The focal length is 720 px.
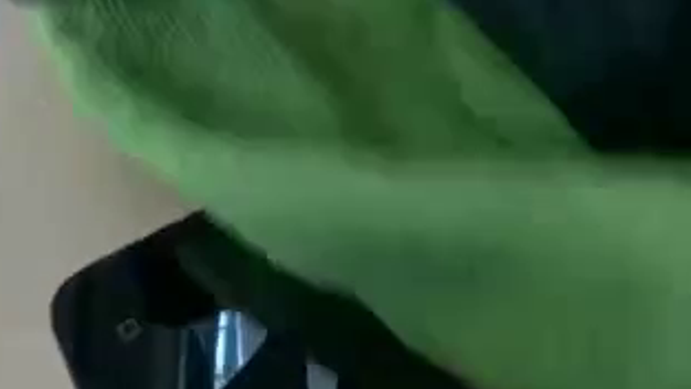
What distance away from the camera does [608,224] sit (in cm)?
10.1

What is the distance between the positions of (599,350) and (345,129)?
5.3 cm

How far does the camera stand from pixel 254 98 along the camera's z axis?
124 mm

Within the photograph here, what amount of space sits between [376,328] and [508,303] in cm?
1.8

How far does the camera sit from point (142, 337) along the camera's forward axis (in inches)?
4.20

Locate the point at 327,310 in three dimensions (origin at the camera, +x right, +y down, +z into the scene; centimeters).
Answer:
(-0.3, 1.6, 10.0)

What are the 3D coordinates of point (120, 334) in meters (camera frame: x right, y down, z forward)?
(-0.035, 0.022, 0.107)

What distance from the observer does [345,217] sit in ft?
0.332

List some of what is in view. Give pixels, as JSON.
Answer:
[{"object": "black phone", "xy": [204, 385]}]

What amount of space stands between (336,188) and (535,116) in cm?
4.0

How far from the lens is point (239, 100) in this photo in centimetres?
12.3

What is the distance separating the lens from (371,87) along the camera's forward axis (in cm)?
12.7

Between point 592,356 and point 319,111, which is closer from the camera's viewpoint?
point 592,356

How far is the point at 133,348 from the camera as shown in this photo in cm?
10.6

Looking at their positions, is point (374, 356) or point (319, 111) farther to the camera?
point (319, 111)

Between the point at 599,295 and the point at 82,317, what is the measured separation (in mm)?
76

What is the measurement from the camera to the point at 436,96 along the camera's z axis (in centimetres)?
12.6
